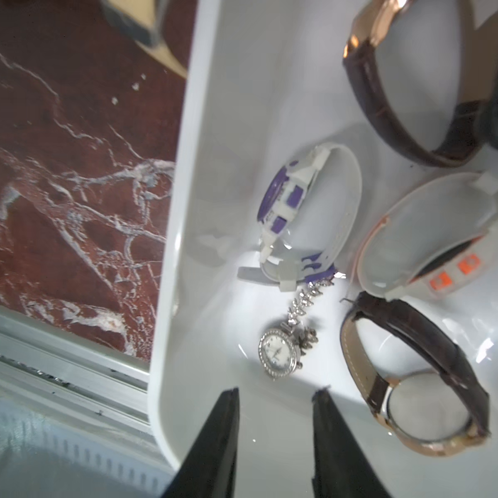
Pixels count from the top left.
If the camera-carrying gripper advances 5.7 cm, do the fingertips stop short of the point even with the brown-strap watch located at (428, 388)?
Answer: Nope.
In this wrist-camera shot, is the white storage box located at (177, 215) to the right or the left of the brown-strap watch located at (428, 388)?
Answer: Left.
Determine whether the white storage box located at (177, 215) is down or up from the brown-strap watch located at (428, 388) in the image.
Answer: Up.
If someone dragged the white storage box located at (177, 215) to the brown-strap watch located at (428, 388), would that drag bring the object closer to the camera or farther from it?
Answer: Farther.
